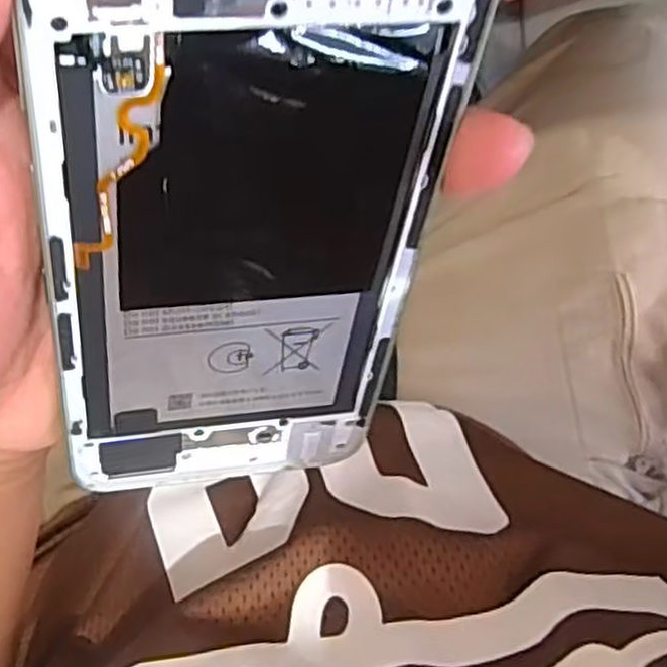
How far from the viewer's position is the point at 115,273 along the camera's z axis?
145 mm

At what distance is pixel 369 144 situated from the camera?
0.463 ft

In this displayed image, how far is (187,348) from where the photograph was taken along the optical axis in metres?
0.166

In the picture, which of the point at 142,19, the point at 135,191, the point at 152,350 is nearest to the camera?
the point at 142,19

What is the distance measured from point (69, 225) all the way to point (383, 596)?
179 mm

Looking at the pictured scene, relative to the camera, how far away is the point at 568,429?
47.7 cm

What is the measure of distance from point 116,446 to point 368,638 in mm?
111

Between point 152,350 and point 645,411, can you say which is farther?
point 645,411

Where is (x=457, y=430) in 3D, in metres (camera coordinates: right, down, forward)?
(0.052, 0.042, 0.361)

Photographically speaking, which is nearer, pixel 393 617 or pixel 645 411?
pixel 393 617

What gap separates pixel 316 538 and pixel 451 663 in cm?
5.6

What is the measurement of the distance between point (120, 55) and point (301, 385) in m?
0.094

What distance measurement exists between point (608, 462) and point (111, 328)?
1.282 feet

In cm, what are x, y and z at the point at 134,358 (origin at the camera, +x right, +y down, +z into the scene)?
(-4.4, 0.5, 16.4)

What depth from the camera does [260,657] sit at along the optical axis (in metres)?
0.236

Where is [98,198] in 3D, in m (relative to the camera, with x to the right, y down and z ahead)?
(-0.042, -0.024, 0.131)

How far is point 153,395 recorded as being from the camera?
17.3cm

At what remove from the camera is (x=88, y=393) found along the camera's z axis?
0.544ft

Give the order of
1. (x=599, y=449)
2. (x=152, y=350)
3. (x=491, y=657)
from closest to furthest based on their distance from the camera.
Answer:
(x=152, y=350) → (x=491, y=657) → (x=599, y=449)

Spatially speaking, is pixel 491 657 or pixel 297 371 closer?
pixel 297 371

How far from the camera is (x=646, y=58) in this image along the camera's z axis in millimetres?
514

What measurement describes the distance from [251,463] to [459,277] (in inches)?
12.06

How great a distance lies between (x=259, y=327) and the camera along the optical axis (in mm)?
168
